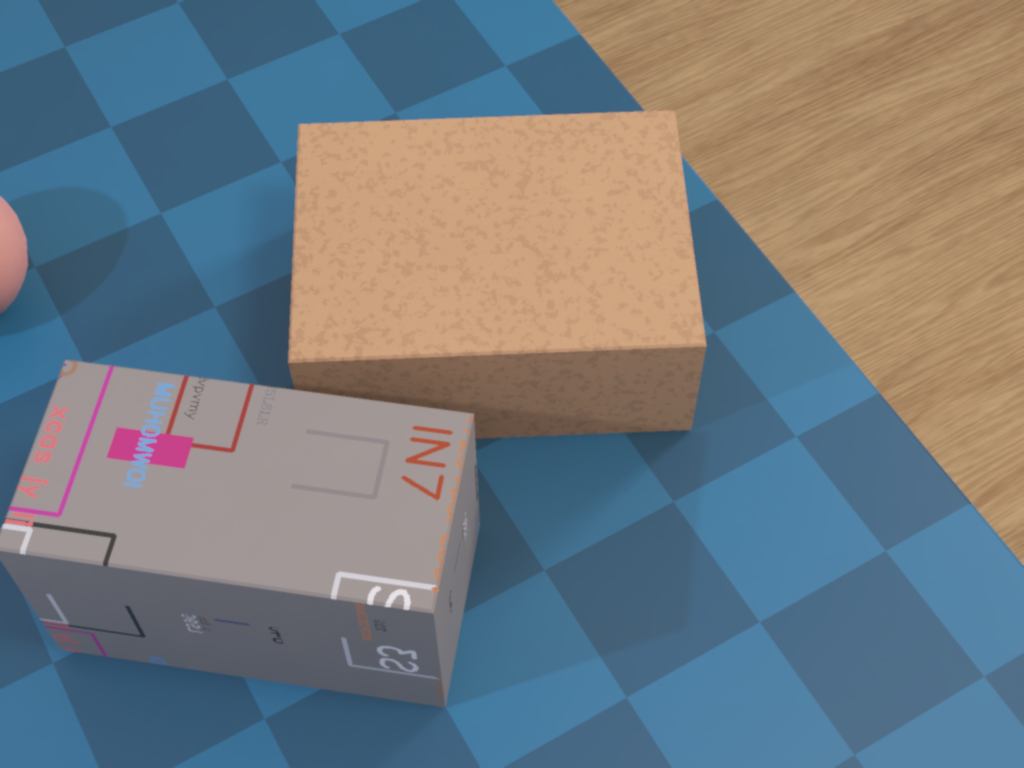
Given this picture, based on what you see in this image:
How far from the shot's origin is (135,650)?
1.564 feet

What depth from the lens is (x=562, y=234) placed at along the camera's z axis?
0.51 m

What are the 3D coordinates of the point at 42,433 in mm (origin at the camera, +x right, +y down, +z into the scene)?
(-137, 14, 445)

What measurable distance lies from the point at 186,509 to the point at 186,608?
0.03m

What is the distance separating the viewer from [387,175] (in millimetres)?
522

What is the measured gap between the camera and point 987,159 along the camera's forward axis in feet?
5.58

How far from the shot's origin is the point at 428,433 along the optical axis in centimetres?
44.4

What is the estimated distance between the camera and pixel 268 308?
21.99 inches

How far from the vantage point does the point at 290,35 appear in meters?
0.63

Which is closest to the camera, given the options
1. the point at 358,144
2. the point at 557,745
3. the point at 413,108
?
the point at 557,745

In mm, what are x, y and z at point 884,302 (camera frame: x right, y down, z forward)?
(391, -86, 1598)

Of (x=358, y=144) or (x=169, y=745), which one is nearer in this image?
(x=169, y=745)

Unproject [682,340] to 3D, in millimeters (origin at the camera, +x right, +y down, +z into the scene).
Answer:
(54, -14, 485)

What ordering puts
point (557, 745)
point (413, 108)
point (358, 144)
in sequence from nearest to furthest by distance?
point (557, 745) < point (358, 144) < point (413, 108)

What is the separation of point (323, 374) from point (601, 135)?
0.13 meters

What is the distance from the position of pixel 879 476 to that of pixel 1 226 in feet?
1.03

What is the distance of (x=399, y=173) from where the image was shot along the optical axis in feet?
1.71

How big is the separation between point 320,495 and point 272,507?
0.55 inches

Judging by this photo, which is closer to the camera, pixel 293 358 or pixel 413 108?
pixel 293 358

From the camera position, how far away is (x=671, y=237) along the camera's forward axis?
0.51 metres

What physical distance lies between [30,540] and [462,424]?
0.13 m

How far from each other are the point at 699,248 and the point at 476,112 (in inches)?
4.29
